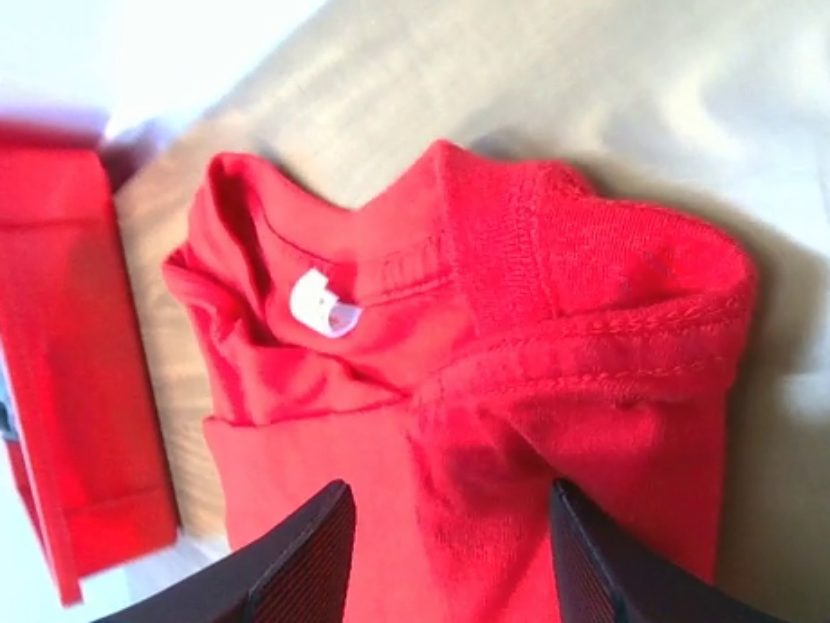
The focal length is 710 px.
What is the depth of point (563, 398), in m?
0.120
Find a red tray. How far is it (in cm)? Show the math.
Position in the image: (33, 195)
Edge pixels: (14, 127), (106, 567)
Span in pixels = √((106 − 14)² + (567 − 127)²) = 450 px
Actual span ≈ 27.2 cm
Distance from the camera = focal length × actual span ÷ span in pixels = 710 × 27.2 ÷ 450 = 42.9 cm
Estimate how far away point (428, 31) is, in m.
0.160
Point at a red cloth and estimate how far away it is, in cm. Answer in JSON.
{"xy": [551, 331], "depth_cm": 12.1}
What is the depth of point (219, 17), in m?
0.256
